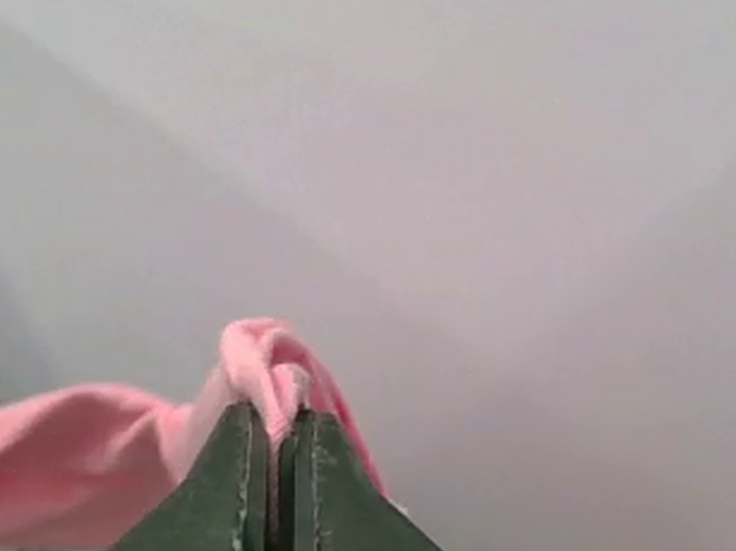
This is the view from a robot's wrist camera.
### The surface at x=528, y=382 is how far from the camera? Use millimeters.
761 millimeters

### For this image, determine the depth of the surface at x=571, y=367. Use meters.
0.740 meters

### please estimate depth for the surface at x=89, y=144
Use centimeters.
85.7 centimeters

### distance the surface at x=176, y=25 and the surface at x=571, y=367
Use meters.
0.422 meters

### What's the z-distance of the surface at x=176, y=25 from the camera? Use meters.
0.772 meters

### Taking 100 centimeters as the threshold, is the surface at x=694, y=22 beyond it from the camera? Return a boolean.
false

